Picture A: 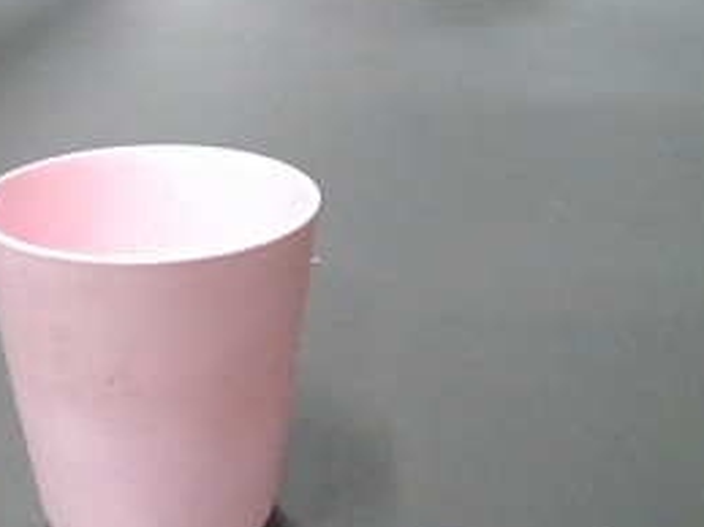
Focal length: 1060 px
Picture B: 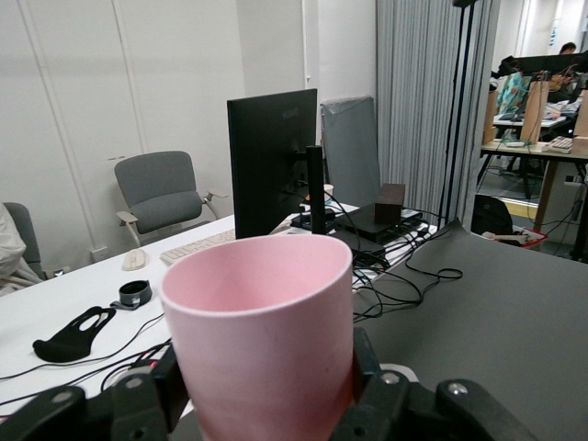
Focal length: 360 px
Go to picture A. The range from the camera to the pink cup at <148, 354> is twenty centimetres.
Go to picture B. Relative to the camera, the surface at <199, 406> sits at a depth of twelve centimetres.
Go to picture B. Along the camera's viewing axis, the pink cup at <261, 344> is ten centimetres out.
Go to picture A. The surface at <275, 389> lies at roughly twenty-three centimetres from the camera.
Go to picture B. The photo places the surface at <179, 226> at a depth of two hundred twenty-five centimetres.
